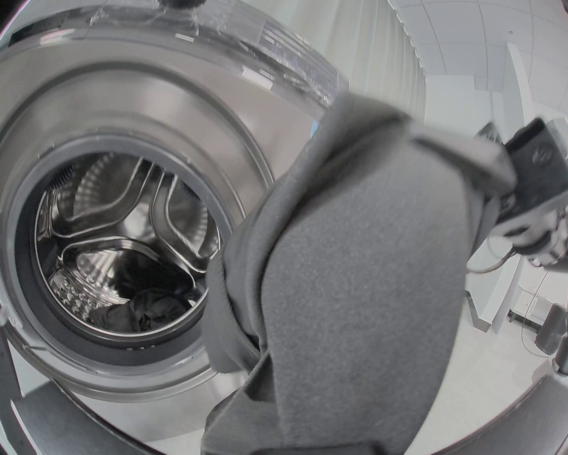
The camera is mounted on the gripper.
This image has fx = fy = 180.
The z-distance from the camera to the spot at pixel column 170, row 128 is 15.5 cm.
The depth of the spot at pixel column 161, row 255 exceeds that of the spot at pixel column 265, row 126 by 22.4 cm.
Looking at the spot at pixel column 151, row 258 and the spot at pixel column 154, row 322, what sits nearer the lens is the spot at pixel column 154, row 322.
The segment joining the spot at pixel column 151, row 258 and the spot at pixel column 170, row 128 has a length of 39.3 cm.
